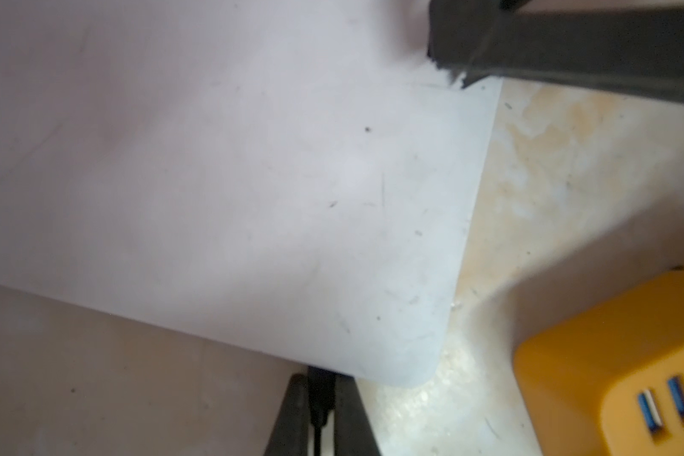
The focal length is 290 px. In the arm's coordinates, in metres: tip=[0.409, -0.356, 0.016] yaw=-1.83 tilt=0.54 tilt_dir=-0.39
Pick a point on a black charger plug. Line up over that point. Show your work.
Black charger plug: at (320, 389)
Going straight down, the gripper lands at: (317, 387)
Offset right in the image: about 0.000 m
Offset up in the image: about 0.002 m
Image right, in the arm's axes = (cos(yaw), sin(yaw)) = (cos(-1.83), sin(-1.83)) = (-0.256, -0.967)
Image up, in the arm's axes = (-sin(yaw), cos(yaw)) = (0.967, -0.256)
Move = offset right * image right + offset up * image up = 0.000 * (-0.256, -0.967) + 0.002 * (0.967, -0.256) = (0.002, -0.001) m
Target = tip + move = (0.409, -0.356) + (0.002, -0.001) = (0.411, -0.357) m
Length of the move = sqrt(0.002^2 + (-0.001)^2) = 0.002 m
Already lined up (within 0.02 m)? 0.002 < 0.02, so yes
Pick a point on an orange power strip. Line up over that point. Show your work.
Orange power strip: at (622, 371)
Going straight down, the gripper lands at: (317, 387)
Offset right in the image: about 0.082 m
Offset up in the image: about 0.011 m
Image right, in the arm's axes = (cos(yaw), sin(yaw)) = (cos(-1.83), sin(-1.83)) = (-0.256, -0.967)
Image up, in the arm's axes = (-sin(yaw), cos(yaw)) = (0.967, -0.256)
Move = offset right * image right + offset up * image up = 0.082 * (-0.256, -0.967) + 0.011 * (0.967, -0.256) = (-0.010, -0.082) m
Target = tip + move = (0.409, -0.356) + (-0.010, -0.082) = (0.399, -0.438) m
Length of the move = sqrt((-0.010)^2 + (-0.082)^2) = 0.083 m
Already lined up (within 0.02 m)? 0.083 >= 0.02, so no
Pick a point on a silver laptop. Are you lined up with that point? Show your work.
Silver laptop: at (216, 173)
Going straight down, the gripper lands at: (317, 387)
Offset right in the image: about -0.031 m
Offset up in the image: about 0.064 m
Image right, in the arm's axes = (cos(yaw), sin(yaw)) = (cos(-1.83), sin(-1.83)) = (-0.256, -0.967)
Image up, in the arm's axes = (-sin(yaw), cos(yaw)) = (0.967, -0.256)
Move = offset right * image right + offset up * image up = -0.031 * (-0.256, -0.967) + 0.064 * (0.967, -0.256) = (0.070, 0.014) m
Target = tip + move = (0.409, -0.356) + (0.070, 0.014) = (0.479, -0.342) m
Length of the move = sqrt(0.070^2 + 0.014^2) = 0.071 m
Lined up (within 0.02 m)? 0.071 >= 0.02, so no
